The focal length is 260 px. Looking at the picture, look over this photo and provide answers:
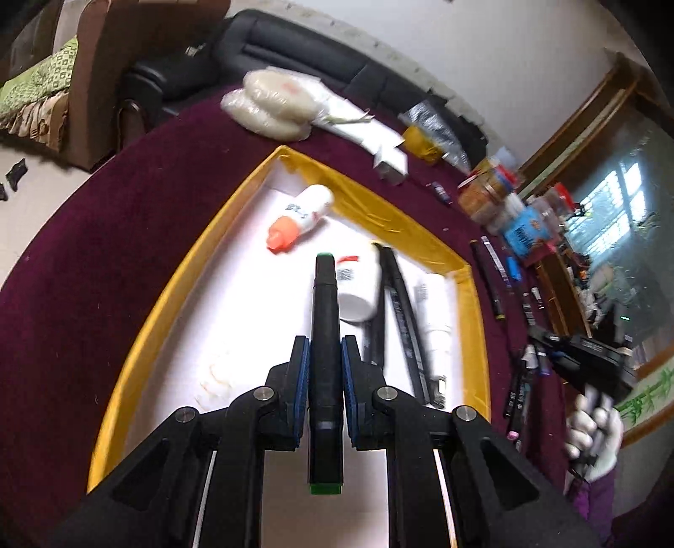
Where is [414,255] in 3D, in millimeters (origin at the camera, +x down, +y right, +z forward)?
(-22, 92, 254)

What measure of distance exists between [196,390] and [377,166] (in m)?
0.347

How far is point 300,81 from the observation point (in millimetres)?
398

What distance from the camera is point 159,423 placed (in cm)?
9.4

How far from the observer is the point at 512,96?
1061 millimetres

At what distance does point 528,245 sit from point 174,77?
1350mm

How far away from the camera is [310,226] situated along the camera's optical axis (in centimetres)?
19.2

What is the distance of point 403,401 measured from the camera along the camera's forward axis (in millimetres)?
72

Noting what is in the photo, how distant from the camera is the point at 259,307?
0.515 feet

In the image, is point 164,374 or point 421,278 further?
point 421,278

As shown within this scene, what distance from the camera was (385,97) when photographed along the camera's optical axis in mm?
1141

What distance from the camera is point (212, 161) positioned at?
0.658ft

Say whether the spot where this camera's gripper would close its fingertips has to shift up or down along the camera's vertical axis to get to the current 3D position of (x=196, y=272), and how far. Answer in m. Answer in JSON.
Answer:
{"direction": "up", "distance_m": 0.037}

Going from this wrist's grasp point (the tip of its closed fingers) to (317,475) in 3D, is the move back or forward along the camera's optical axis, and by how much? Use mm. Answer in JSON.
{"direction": "back", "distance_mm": 57}

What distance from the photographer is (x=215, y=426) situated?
64 millimetres

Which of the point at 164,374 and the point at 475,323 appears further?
the point at 475,323

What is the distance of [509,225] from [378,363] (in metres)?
0.540

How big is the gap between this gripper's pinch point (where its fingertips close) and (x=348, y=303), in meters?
0.045

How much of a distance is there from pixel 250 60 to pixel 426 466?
152.9 cm

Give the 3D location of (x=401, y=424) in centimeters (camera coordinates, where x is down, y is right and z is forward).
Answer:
(4.1, 2.2, 6.2)

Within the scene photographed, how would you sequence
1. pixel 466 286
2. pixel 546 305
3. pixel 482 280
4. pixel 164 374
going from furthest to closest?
1. pixel 546 305
2. pixel 482 280
3. pixel 466 286
4. pixel 164 374

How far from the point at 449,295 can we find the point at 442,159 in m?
0.570

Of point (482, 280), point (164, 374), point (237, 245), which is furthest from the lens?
point (482, 280)

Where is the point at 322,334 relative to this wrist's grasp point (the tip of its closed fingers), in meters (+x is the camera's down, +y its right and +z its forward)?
(-0.007, 0.000, -0.008)

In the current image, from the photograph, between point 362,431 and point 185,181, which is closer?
point 362,431

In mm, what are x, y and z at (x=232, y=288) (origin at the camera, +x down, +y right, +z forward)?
(7, -57, 154)

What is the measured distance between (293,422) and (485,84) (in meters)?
1.938
